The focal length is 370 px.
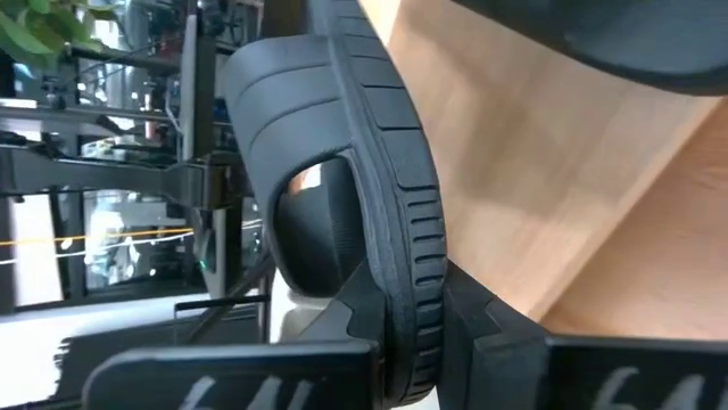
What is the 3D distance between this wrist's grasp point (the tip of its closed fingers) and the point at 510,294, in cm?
8.6

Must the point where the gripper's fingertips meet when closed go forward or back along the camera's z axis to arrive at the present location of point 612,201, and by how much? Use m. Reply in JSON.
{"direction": "forward", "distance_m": 0.025}

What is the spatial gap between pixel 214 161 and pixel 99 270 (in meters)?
3.362

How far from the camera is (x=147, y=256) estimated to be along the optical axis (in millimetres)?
3327

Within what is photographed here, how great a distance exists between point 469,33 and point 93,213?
3771mm

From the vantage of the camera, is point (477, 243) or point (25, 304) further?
point (25, 304)

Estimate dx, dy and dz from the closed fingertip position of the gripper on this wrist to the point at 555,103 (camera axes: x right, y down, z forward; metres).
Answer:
(0.065, -0.061, 0.042)

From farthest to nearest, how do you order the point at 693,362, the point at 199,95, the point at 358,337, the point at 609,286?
the point at 199,95
the point at 609,286
the point at 358,337
the point at 693,362

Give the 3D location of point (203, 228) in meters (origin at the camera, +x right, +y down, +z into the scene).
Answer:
(-0.497, 0.066, 1.088)

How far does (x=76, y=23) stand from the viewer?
0.354 metres

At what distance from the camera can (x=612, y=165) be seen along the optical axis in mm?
134

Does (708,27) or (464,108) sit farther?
(464,108)

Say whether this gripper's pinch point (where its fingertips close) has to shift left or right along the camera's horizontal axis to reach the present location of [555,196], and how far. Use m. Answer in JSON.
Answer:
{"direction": "right", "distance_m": 0.066}

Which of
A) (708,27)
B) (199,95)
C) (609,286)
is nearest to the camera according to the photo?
(708,27)

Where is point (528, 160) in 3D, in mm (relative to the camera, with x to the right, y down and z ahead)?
(69, -20, 162)

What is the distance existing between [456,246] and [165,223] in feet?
12.327

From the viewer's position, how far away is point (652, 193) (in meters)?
0.161

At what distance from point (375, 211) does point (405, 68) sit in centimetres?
18.4

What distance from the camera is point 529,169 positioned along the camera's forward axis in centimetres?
16.1

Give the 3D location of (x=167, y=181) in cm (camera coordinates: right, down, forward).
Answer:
(-32.8, -3.9, 59.1)

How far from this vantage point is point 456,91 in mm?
200

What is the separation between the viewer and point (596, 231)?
0.140 meters

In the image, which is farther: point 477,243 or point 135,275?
point 135,275

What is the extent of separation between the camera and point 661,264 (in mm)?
158

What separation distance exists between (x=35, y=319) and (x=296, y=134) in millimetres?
3987

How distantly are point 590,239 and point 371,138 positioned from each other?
10.5cm

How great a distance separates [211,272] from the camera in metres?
1.068
